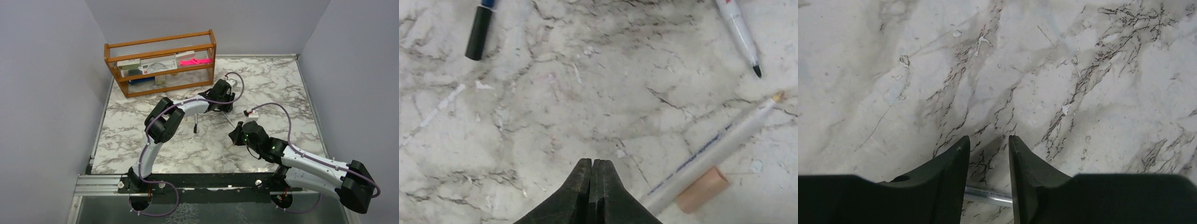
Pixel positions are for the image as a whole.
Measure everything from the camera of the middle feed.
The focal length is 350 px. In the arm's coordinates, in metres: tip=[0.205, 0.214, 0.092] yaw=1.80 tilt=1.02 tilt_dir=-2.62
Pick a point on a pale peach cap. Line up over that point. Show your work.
Pale peach cap: at (701, 191)
Going straight down, the gripper lands at: (654, 161)
Offset right in the image ≈ 0.030 m
Offset up in the image ≈ -0.017 m
Image right, in the arm's axes = (cos(yaw), sin(yaw)) = (cos(1.80), sin(1.80)) = (-0.227, 0.974)
Image up, in the arm's axes = (-sin(yaw), cos(yaw)) = (-0.974, -0.227)
Move = offset right × image right + offset up × image up = 0.030 × (-0.227, 0.974) + (-0.017) × (-0.974, -0.227) = (0.010, 0.033) m
Goal = tip + move = (0.205, 0.214) + (0.010, 0.033) = (0.215, 0.247) m
Length of the move = √(0.010² + 0.033²) = 0.034 m
Lined up already (within 0.02 m)? 0.034 ≥ 0.02, so no
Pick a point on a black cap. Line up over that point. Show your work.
Black cap: at (479, 33)
Going straight down, the gripper lands at: (654, 161)
Offset right in the image ≈ -0.136 m
Offset up in the image ≈ 0.099 m
Image right, in the arm's axes = (cos(yaw), sin(yaw)) = (cos(1.80), sin(1.80)) = (-0.227, 0.974)
Image up, in the arm's axes = (-sin(yaw), cos(yaw)) = (-0.974, -0.227)
Move = offset right × image right + offset up × image up = -0.136 × (-0.227, 0.974) + 0.099 × (-0.974, -0.227) = (-0.066, -0.155) m
Goal = tip + move = (0.205, 0.214) + (-0.066, -0.155) = (0.139, 0.059) m
Length of the move = √((-0.066)² + (-0.155)²) = 0.168 m
Lined up already (within 0.02 m)? 0.168 ≥ 0.02, so no
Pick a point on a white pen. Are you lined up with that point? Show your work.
White pen: at (719, 145)
Going straight down, the gripper lands at: (654, 161)
Offset right in the image ≈ 0.040 m
Offset up in the image ≈ 0.009 m
Image right, in the arm's axes = (cos(yaw), sin(yaw)) = (cos(1.80), sin(1.80)) = (-0.227, 0.974)
Image up, in the arm's axes = (-sin(yaw), cos(yaw)) = (-0.974, -0.227)
Move = offset right × image right + offset up × image up = 0.040 × (-0.227, 0.974) + 0.009 × (-0.974, -0.227) = (-0.018, 0.037) m
Goal = tip + move = (0.205, 0.214) + (-0.018, 0.037) = (0.187, 0.251) m
Length of the move = √((-0.018)² + 0.037²) = 0.041 m
Lined up (within 0.02 m)? 0.041 ≥ 0.02, so no
